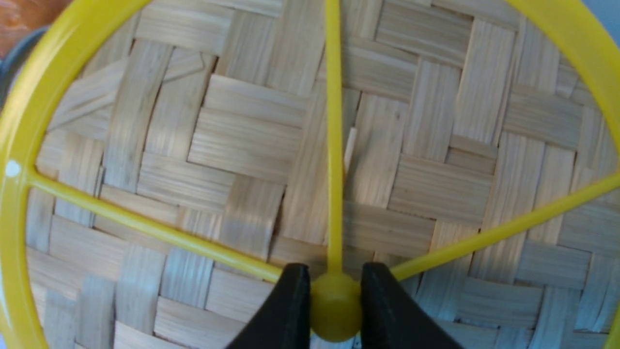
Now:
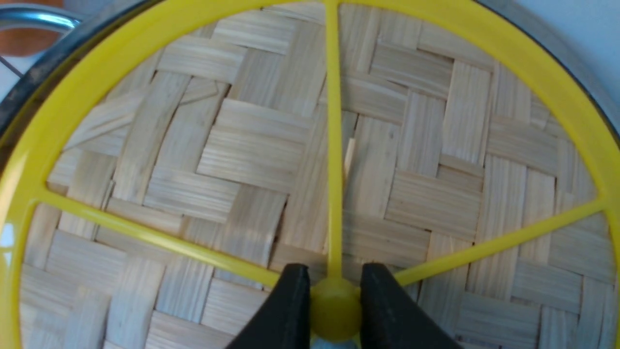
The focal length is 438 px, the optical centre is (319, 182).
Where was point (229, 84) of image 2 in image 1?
[216, 56]
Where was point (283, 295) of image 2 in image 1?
on the gripper
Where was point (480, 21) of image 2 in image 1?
out of view
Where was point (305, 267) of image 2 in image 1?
on the gripper
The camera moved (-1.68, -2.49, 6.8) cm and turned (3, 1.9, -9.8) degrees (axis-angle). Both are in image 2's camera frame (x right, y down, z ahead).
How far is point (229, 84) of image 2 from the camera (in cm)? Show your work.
In image 1: (216, 56)
Lens distortion: small
Without the rotation = (216, 56) rotated by (-3, -1.9, 9.8) degrees = (223, 63)
Disparity in y = 63 - 84 = -21 px
Pixels from centre = 63 - 182 = -119 px
Depth = (focal length * move down - pixels from centre * move ahead) / disparity = (438 * (-2.49) - (-119) * 6.8) / (-21) = (-1090.62 - (-809.2)) / (-21) = -281.42 / (-21) = 13.4 cm
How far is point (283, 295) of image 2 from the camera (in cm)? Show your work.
In image 1: it moves with the camera, so can't triangulate
Estimated depth: about 9.5 cm
